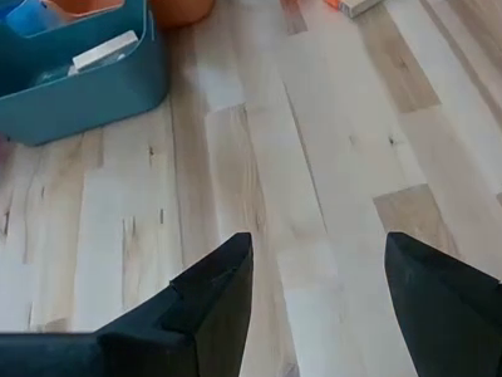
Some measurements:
forward distance from the gripper tips along the tool axis to the teal tray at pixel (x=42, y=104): 294 mm
the teal tray sideways distance from gripper: Left 242 mm
